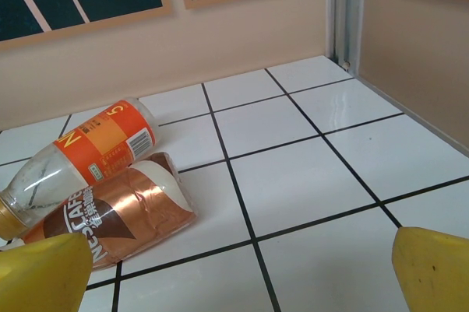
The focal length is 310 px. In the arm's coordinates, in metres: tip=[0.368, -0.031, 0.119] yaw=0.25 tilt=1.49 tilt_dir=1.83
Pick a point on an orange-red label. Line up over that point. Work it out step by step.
Orange-red label: pixel (107, 142)
Where the gripper would land: below the image
Error right in the image ≈ -0.125 m
Error up in the image ≈ 0.170 m
Image right, in the arm's axes = (cos(yaw), sin(yaw)) = (cos(0.25), sin(0.25)) = (0.969, 0.247)
Image up, in the arm's axes = (-sin(yaw), cos(yaw)) = (-0.247, 0.969)
Move = error right × image right + error up × image up = -0.125 × (0.969, 0.247) + 0.170 × (-0.247, 0.969) = (-0.163, 0.134) m
New position = tip + move = (0.368, -0.031) + (-0.163, 0.134) = (0.205, 0.103) m
Length of the move = √((-0.163)² + 0.134²) = 0.211 m
Lined up to begin with (within 0.02 m)? 0.211 ≥ 0.02, so no
